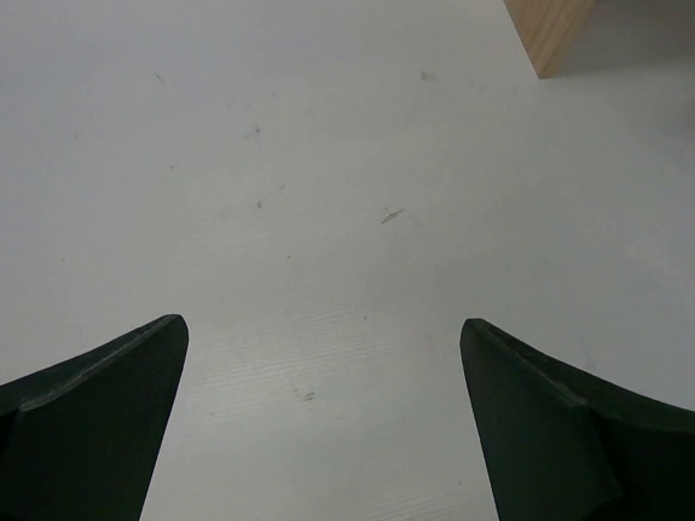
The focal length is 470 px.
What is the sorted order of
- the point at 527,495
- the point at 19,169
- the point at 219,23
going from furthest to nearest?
the point at 219,23 > the point at 19,169 > the point at 527,495

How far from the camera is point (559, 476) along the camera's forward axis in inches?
3.24

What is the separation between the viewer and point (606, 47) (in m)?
0.528

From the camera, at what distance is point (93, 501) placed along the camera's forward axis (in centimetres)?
9.4

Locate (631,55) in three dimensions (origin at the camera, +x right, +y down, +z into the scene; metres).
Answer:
(0.313, -0.226, 0.524)

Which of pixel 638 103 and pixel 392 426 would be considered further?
pixel 638 103

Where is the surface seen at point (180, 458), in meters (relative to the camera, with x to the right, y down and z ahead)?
(-0.142, 0.169, 0.393)

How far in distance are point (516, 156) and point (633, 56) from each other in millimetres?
189

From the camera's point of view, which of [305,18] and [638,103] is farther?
[305,18]

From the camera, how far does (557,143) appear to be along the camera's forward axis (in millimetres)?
490

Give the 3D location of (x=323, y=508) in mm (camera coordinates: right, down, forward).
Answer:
(-20, 203, 379)

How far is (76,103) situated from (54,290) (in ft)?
0.706

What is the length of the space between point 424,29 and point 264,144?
0.230 metres

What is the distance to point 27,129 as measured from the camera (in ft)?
1.659

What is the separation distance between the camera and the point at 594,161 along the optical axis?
1.581 ft

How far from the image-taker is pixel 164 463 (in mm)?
392

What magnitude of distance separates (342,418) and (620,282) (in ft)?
0.935

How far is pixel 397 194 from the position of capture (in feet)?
1.553

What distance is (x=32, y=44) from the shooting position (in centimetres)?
54.4

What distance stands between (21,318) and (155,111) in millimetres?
250

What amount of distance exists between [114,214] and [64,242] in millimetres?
55

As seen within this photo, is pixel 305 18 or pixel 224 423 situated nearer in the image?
pixel 224 423

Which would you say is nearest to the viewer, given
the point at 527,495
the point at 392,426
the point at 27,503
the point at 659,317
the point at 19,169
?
the point at 27,503
